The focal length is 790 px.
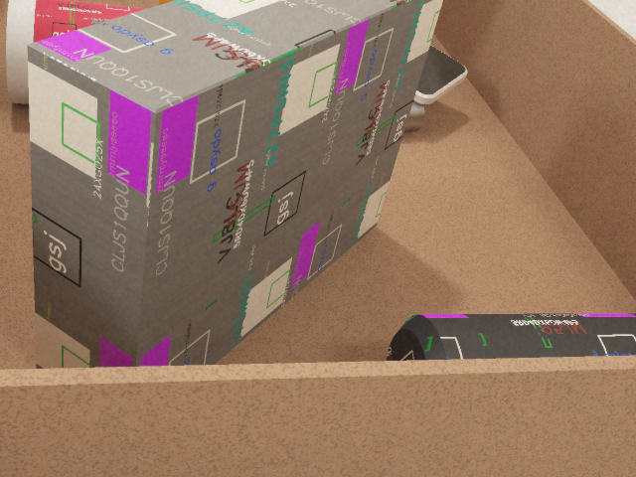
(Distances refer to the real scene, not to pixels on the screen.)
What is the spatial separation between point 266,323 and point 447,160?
0.743ft

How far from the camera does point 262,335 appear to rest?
381 mm

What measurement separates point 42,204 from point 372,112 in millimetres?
166

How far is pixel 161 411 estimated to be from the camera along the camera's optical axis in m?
0.201

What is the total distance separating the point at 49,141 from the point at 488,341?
18.3 centimetres

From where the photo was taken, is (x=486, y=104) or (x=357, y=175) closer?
(x=357, y=175)

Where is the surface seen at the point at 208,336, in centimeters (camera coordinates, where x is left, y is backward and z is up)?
(4.7, -33.9, -4.2)

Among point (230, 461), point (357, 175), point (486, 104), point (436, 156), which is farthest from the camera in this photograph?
point (486, 104)

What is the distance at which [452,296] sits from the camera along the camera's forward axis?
434mm

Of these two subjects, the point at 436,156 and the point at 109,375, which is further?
the point at 436,156

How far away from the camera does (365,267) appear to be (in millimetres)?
440

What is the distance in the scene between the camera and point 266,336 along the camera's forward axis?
0.381 meters

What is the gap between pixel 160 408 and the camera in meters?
0.200

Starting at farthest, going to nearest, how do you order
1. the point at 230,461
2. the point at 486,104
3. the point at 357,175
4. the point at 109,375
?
the point at 486,104 > the point at 357,175 > the point at 230,461 > the point at 109,375

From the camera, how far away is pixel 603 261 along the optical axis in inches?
19.35

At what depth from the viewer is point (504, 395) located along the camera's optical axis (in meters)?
0.228

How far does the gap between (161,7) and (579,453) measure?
21.5 cm

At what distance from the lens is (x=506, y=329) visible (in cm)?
32.5

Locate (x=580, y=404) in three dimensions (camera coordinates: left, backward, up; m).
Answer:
(-0.080, -0.239, -0.051)

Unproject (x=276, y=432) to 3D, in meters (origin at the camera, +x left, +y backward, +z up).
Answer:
(0.011, -0.216, -0.054)

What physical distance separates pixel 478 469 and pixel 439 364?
0.053m

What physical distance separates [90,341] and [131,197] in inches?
3.09
